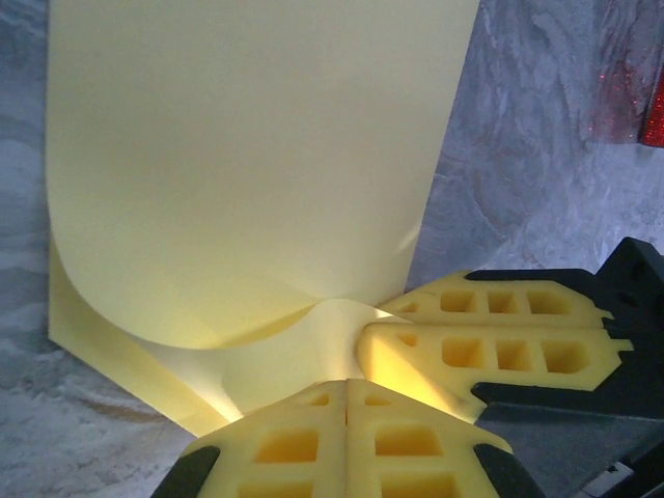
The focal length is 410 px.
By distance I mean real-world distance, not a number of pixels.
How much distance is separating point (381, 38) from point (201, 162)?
5.5cm

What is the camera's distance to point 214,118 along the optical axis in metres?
0.075

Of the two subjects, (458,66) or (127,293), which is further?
(458,66)

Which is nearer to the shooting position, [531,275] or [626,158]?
[531,275]

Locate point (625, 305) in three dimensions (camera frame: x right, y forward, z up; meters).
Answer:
(0.082, 0.114, -0.016)

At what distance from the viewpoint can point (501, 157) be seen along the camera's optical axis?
0.161m

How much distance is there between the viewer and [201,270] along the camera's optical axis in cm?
8.2

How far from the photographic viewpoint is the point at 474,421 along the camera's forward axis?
91mm

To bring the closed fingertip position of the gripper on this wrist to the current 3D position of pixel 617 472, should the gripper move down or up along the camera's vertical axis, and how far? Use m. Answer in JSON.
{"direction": "down", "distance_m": 0.022}

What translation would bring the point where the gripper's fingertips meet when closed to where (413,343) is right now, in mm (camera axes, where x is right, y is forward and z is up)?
(19, 18, 9)

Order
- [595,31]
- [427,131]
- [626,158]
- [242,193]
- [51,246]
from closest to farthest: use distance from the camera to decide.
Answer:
[51,246]
[242,193]
[427,131]
[595,31]
[626,158]

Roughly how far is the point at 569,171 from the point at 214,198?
0.212m

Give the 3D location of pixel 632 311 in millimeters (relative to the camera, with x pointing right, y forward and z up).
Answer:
(82, 111, -17)

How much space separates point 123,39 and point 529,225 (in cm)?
19.2

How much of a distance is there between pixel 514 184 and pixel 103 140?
0.161 meters

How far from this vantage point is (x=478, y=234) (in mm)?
165

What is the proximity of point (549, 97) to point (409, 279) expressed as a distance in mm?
112

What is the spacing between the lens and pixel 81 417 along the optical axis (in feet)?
0.238

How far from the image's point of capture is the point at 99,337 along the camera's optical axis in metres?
0.071

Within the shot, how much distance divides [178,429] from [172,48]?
0.076 meters

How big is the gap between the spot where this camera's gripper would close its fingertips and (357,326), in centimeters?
2.8

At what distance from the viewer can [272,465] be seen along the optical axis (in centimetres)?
5.9

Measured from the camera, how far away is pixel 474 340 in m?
0.106

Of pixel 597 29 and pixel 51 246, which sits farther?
pixel 597 29

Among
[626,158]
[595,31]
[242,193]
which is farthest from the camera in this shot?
[626,158]

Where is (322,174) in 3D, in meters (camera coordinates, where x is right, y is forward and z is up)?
(-0.004, 0.097, 0.018)

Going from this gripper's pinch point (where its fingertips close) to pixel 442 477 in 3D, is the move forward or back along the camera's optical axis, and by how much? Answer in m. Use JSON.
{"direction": "back", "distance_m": 0.035}
